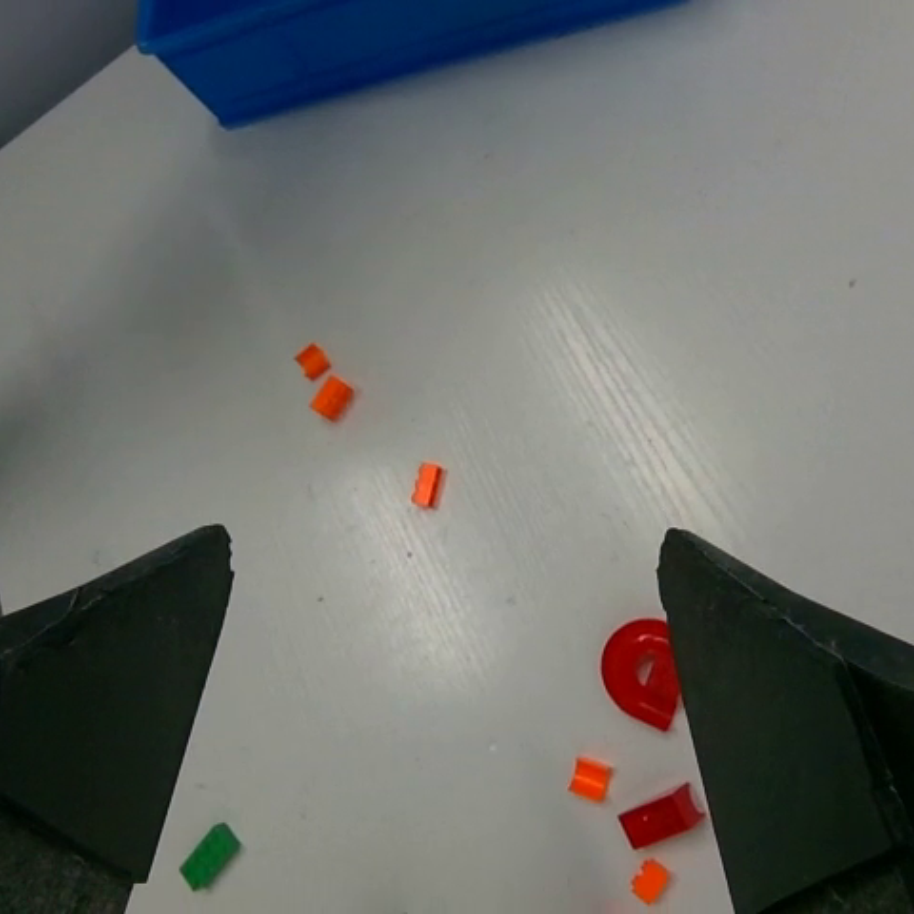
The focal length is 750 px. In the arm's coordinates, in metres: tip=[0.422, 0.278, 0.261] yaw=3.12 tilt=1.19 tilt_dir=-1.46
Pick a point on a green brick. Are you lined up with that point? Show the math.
Green brick: at (210, 855)
Where the gripper would land, going straight down: (615, 625)
Error right in the image ≈ -0.221 m
Error up in the image ≈ -0.119 m
Image right, in the arm's axes = (cos(yaw), sin(yaw)) = (cos(3.12), sin(3.12)) = (-1.000, 0.022)
Image up, in the arm's axes = (-sin(yaw), cos(yaw)) = (-0.022, -1.000)
Move = error right × image right + error up × image up = -0.221 × (-1.000, 0.022) + (-0.119) × (-0.022, -1.000) = (0.224, 0.114) m
New position = tip + move = (0.422, 0.278) + (0.224, 0.114) = (0.646, 0.392) m
Length of the move = √(0.224² + 0.114²) = 0.251 m
Lined up (within 0.02 m)? 0.251 ≥ 0.02, so no
